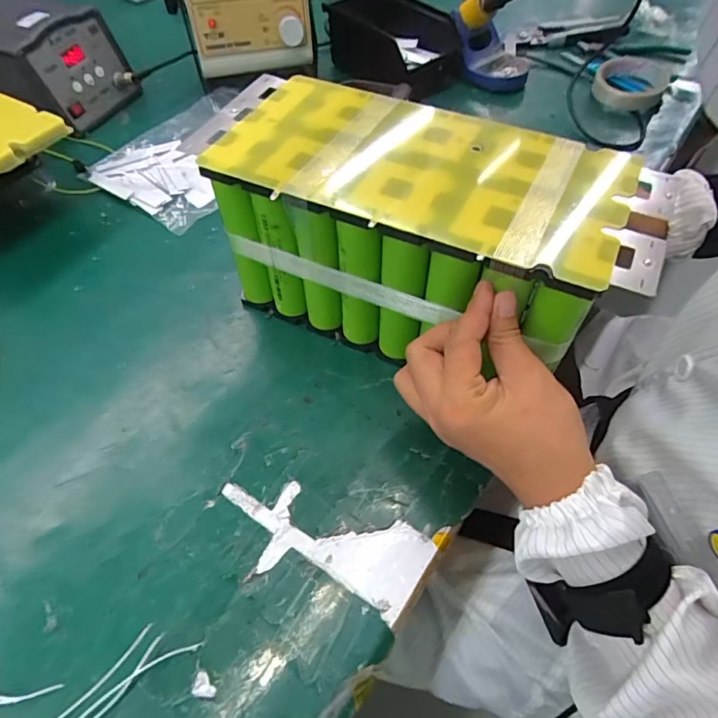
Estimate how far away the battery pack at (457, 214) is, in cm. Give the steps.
Edge pixels: (198, 170), (659, 279)
Physical span ~ 37.3 cm
Span in the image = sqrt((659 - 198)**2 + (279 - 170)**2) = 474 px
Focal length ~ 490 px
Distance = focal length * physical span / span in the image = 490 * 37.3 / 474 = 38.6 cm
